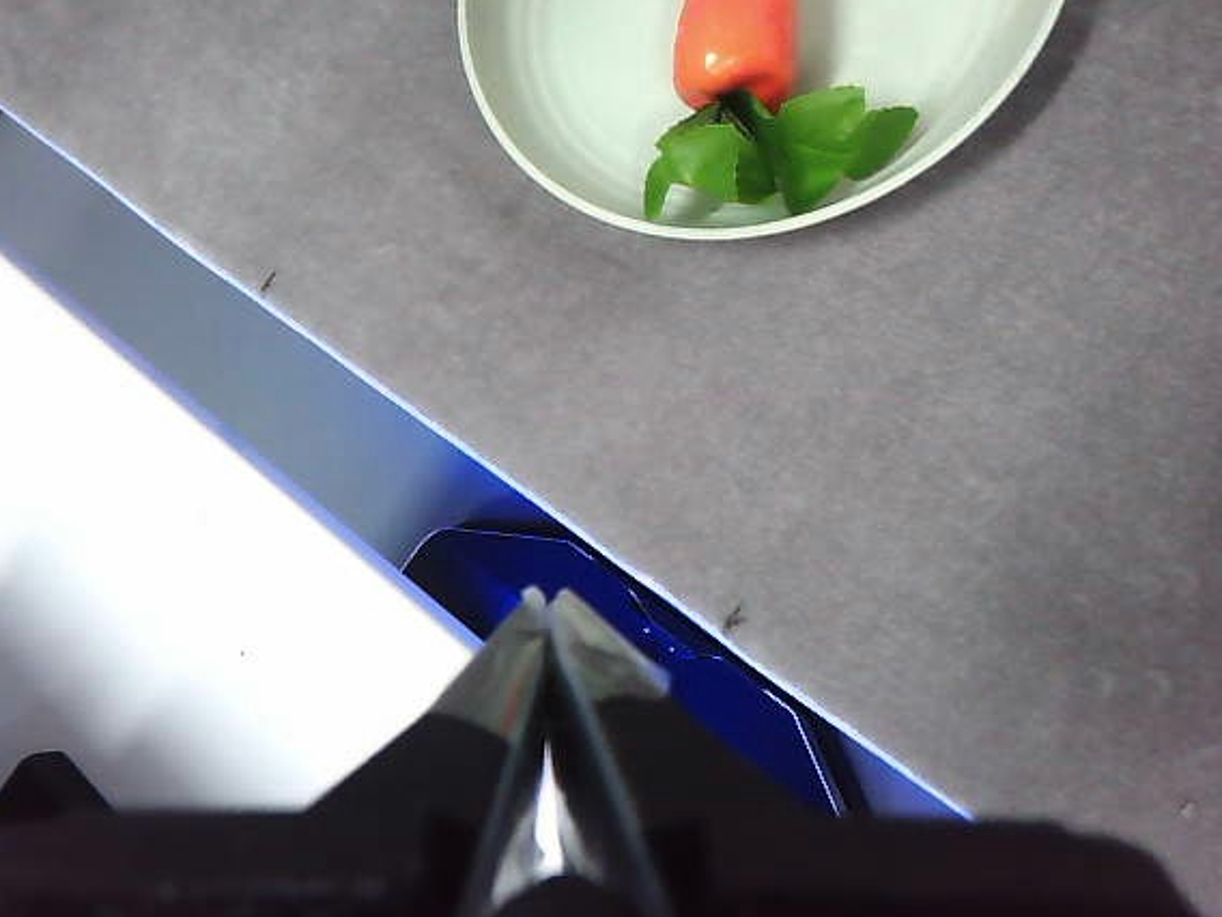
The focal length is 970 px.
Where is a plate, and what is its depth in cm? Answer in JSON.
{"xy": [928, 13], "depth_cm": 31.8}
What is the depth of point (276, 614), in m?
0.359
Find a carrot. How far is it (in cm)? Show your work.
Location: (736, 29)
Edges: (681, 15), (795, 17)
Span in the image = √((795 - 681)² + (17 - 15)²) = 114 px
Real span ≈ 3.5 cm
Depth = focal length × real span / span in the image = 970 × 3.5 / 114 = 29.8 cm
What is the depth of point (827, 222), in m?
0.321
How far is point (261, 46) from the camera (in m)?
0.409
